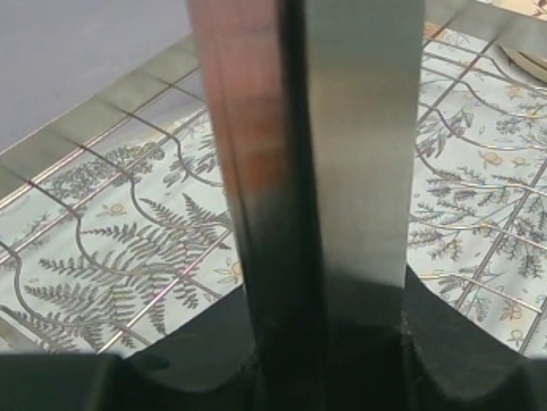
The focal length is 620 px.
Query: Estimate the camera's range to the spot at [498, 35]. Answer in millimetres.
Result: About 441 millimeters.
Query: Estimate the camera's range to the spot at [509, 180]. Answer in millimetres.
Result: About 413 millimeters.
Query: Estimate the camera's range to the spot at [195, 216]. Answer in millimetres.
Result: About 413 millimeters.
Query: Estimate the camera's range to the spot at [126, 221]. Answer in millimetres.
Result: About 416 millimeters.
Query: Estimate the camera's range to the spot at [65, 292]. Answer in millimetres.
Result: About 379 millimeters.
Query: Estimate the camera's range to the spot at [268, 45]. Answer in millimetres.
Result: About 53 millimeters.
